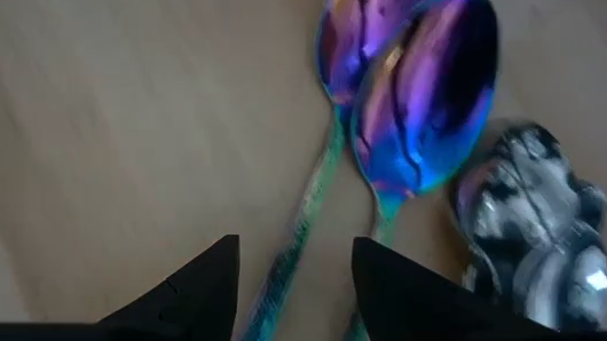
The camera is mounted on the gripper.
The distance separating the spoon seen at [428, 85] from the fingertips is 64 millimetres.
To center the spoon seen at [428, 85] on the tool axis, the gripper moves 38 millimetres to the right and 48 millimetres up.
